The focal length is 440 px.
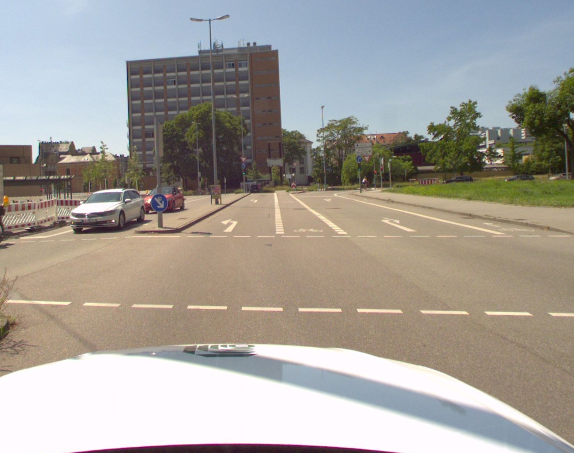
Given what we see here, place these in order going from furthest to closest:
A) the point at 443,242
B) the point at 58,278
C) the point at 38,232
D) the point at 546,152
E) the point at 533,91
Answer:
the point at 546,152
the point at 533,91
the point at 38,232
the point at 443,242
the point at 58,278

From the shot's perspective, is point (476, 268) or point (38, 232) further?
point (38, 232)

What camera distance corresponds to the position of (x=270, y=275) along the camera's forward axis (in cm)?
734

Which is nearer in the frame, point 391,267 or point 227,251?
point 391,267

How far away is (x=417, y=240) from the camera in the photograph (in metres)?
11.8

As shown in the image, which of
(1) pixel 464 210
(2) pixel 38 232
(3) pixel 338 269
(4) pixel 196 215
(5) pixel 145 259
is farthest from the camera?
(1) pixel 464 210

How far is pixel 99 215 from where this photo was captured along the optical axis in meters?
14.6

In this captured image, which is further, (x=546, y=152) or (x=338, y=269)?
(x=546, y=152)

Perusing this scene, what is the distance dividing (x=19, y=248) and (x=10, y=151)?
4850 centimetres

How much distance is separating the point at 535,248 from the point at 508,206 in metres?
12.0

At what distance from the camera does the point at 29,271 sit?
24.5 ft

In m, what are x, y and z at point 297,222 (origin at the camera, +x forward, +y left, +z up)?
(16.62, -0.24, 0.18)

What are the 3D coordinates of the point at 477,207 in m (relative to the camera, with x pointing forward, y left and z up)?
(21.88, -8.44, 0.96)

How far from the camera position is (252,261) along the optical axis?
8.70 meters

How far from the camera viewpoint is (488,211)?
19.6 metres

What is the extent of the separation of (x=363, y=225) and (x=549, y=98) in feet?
130

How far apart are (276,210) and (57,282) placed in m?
17.5

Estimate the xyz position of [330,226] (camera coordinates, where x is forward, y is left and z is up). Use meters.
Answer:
(15.13, -1.29, 0.02)

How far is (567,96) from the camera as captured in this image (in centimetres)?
4319

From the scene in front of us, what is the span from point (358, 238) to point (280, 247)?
2.56m

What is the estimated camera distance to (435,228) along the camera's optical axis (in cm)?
1450

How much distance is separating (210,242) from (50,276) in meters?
4.82

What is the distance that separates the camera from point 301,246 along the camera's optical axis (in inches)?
416
